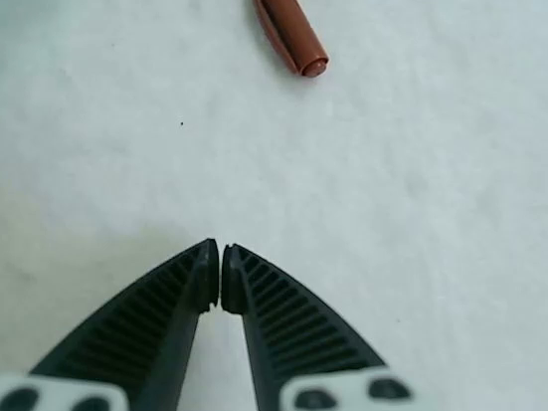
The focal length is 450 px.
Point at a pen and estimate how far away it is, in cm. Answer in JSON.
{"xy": [282, 18], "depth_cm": 16.8}
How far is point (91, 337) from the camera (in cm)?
9.1
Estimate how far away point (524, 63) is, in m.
0.17
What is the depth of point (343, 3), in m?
0.18
